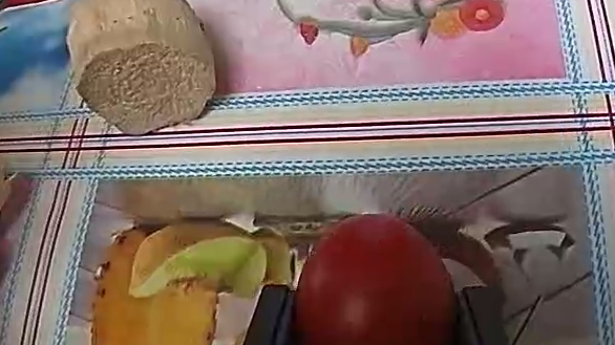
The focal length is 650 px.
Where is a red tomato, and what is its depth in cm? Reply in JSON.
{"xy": [376, 288], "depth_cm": 10.5}
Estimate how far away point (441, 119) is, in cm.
15.5
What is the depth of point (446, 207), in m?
0.14
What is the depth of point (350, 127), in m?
0.16
